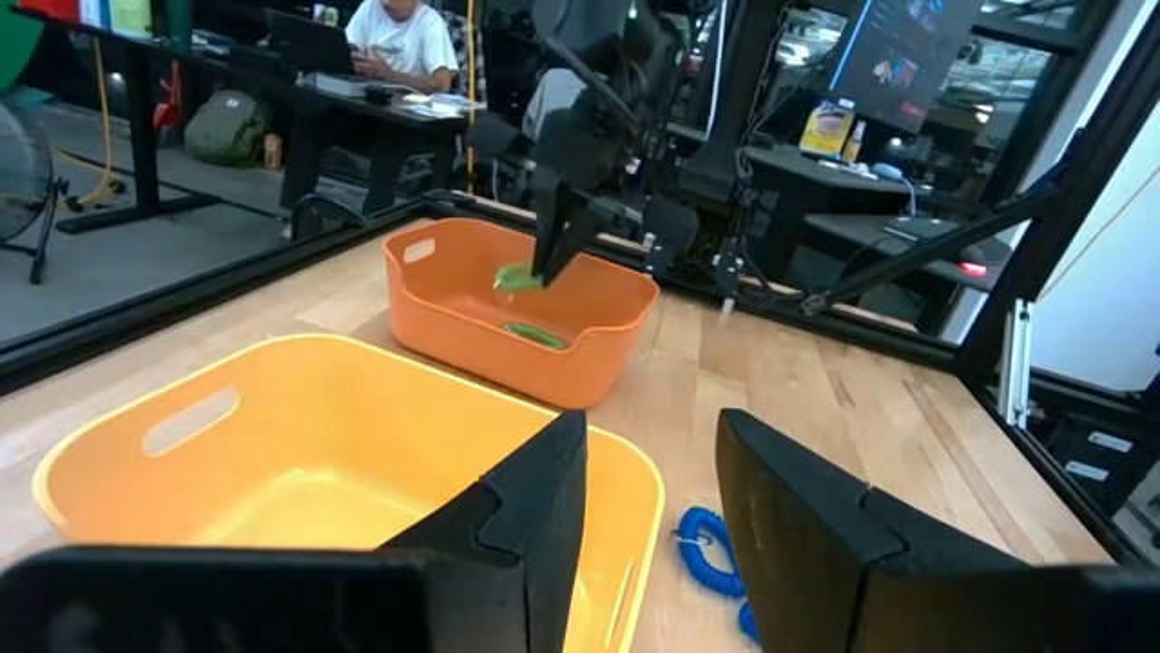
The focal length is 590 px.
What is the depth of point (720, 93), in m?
0.649
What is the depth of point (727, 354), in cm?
61.9
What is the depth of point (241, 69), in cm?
187.8
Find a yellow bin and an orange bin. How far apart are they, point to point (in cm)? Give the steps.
Yellow bin: at (348, 436), depth ~ 31.3 cm
Orange bin: at (457, 318), depth ~ 43.2 cm
Gap in the image plane ~ 7.4 cm
Depth gap = 43.2 - 31.3 = 11.9 cm
Distance = sqrt(gap in the image plane**2 + depth gap**2) = sqrt(7.4**2 + 11.9**2) = 14.0 cm
